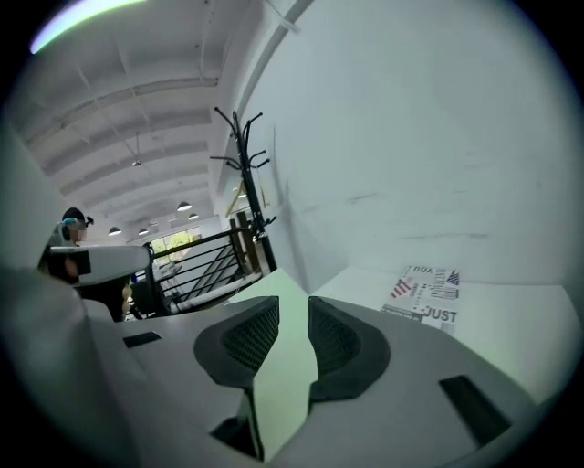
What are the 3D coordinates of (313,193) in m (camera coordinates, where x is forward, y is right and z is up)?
(0.673, 0.107, 0.184)

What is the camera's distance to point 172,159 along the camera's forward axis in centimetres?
355.5

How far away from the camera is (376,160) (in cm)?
38.6

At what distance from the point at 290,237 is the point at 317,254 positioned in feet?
0.856

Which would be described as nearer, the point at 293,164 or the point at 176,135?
the point at 293,164

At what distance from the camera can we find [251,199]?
73.3 centimetres

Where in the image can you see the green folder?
(275, 385)

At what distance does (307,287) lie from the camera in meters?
0.952

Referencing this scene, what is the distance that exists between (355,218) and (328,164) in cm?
25.4

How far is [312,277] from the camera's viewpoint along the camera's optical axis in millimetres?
871

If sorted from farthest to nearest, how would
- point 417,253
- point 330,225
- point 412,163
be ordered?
1. point 330,225
2. point 417,253
3. point 412,163

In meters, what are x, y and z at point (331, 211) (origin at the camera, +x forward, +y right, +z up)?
(0.610, 0.180, 0.084)

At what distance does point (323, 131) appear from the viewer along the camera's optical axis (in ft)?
1.676

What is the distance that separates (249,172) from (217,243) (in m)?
2.043

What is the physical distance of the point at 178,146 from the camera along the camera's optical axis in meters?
3.140

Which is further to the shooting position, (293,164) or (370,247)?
(293,164)

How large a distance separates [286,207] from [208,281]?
2.232 m

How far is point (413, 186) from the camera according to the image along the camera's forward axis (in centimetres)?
31.7
